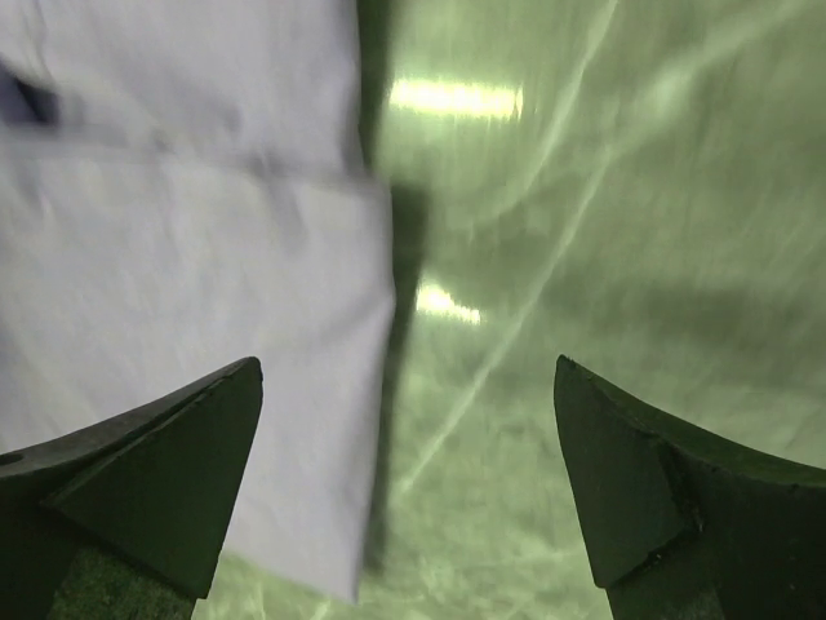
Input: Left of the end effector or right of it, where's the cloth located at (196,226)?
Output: Left
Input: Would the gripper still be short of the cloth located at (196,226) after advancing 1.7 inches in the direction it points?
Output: Yes
